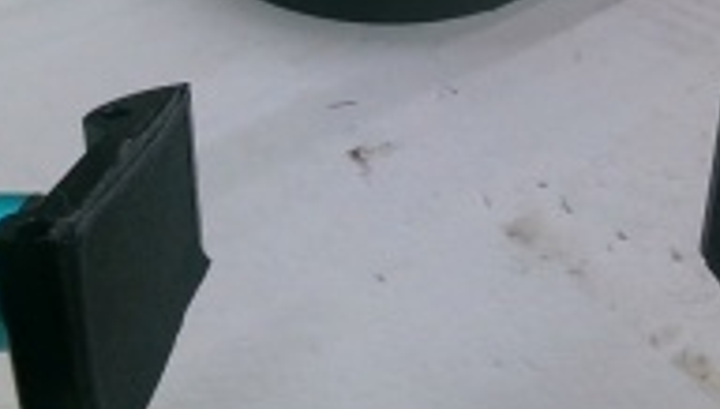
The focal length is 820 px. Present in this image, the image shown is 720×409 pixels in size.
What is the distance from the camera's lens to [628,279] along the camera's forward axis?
20.0 cm

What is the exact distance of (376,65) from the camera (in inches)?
10.24

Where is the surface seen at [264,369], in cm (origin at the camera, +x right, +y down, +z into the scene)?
(-2.1, 3.6, 18.5)

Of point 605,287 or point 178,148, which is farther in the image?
point 605,287

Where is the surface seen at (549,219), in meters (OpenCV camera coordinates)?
(0.050, 0.004, 0.215)

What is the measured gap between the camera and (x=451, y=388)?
0.181m

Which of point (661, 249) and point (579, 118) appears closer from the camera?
point (661, 249)

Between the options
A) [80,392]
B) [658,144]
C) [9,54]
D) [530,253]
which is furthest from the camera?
[9,54]

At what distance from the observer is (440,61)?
0.262 metres

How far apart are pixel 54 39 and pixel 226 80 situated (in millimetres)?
65

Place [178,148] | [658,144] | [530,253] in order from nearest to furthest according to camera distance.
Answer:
[178,148], [530,253], [658,144]

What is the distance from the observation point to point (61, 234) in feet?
0.238

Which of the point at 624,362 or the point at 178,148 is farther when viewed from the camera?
the point at 624,362

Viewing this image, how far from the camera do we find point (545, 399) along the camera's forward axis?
17.9 centimetres

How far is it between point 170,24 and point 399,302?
13.9 cm

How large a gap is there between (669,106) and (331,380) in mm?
137

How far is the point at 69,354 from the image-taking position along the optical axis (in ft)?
0.248

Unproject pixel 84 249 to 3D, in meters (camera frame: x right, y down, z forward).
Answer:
(-0.025, 0.004, 0.074)

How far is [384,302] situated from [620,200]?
0.237 ft

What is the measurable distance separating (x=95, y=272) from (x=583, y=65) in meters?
0.213

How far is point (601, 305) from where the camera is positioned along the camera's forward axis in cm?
19.5

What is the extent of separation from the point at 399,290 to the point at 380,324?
11 mm

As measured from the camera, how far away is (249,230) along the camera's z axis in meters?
0.213
